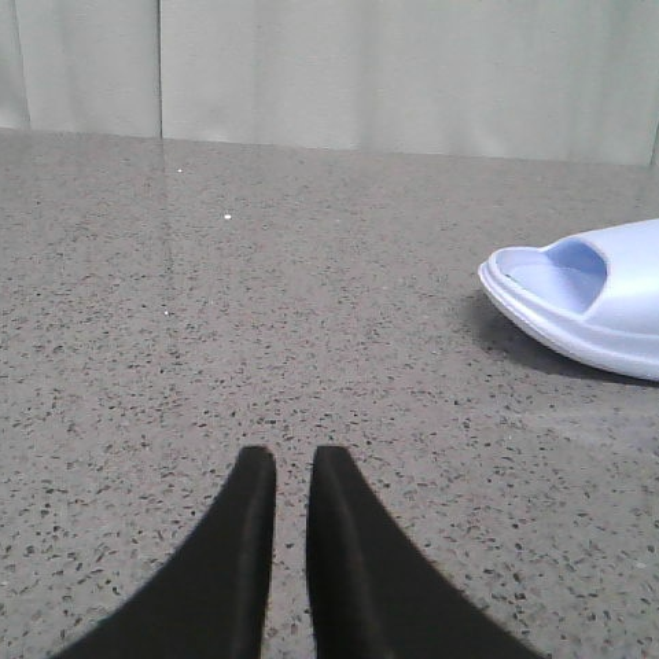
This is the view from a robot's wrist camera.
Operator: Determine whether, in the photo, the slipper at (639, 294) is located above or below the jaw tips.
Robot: above
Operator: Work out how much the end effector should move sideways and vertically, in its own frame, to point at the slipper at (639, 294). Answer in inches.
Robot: right 5.6 / down 0.9
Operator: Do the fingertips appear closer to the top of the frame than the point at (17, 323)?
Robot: no
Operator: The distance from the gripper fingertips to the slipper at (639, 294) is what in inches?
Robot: 8.5
